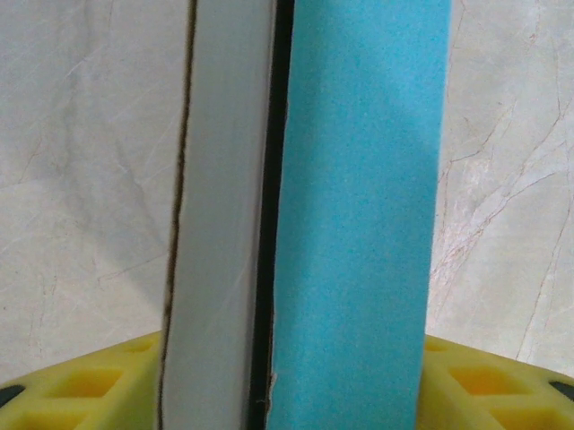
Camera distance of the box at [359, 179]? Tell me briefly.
About 5.7 cm.
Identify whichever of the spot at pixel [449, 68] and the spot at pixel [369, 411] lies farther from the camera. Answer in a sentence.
The more distant is the spot at pixel [449, 68].
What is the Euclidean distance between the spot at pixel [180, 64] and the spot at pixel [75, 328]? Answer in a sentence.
The distance is about 15.5 cm.
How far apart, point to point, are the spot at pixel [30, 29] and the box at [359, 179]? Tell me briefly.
~21.7 cm
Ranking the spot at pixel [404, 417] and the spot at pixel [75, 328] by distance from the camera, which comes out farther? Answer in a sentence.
The spot at pixel [75, 328] is further.
